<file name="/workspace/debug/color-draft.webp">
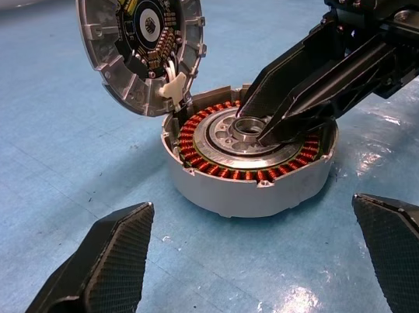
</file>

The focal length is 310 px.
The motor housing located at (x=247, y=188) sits 0.130 m from the camera.
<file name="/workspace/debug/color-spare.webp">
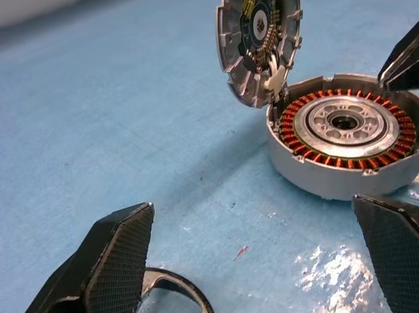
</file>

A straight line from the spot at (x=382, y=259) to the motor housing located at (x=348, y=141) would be 0.090 m long.
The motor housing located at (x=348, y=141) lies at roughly 0.162 m from the camera.
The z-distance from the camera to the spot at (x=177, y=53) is 0.312 m.
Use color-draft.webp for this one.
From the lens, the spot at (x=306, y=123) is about 0.143 m away.
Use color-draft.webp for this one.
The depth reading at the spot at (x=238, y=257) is 0.136 m.
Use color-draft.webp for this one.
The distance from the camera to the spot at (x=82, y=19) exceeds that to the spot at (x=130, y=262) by 0.030 m.
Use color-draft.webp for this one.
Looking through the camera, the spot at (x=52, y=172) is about 0.184 m away.
